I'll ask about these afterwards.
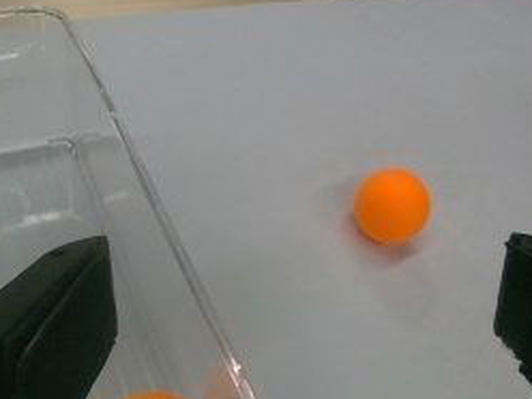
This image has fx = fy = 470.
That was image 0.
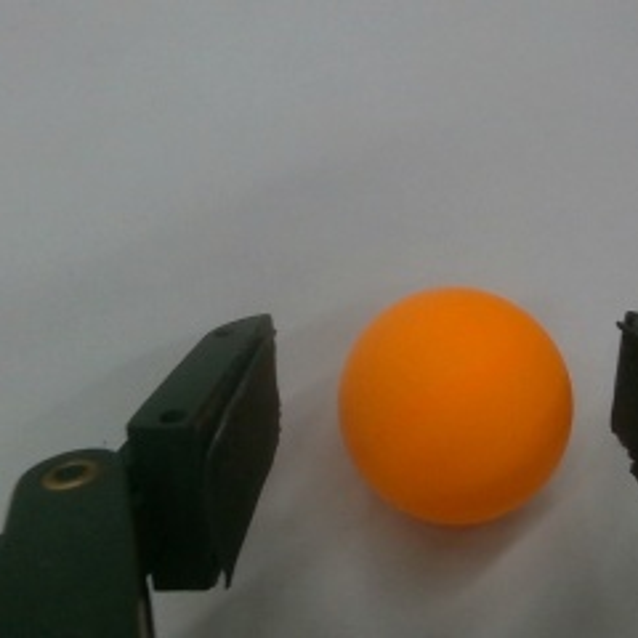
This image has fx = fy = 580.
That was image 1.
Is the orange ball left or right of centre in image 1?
right

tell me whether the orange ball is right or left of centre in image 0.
right

